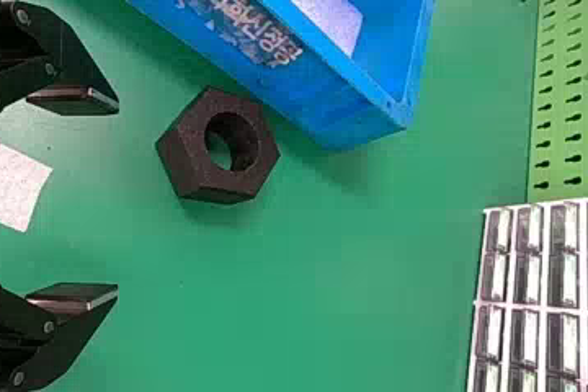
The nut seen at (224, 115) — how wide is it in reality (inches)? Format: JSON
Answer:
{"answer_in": 4.0}
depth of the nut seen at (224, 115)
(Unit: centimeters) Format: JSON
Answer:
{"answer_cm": 29.4}
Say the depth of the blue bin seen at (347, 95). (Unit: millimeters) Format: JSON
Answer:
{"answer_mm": 326}
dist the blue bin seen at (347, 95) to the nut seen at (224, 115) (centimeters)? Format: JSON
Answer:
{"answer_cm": 11.6}
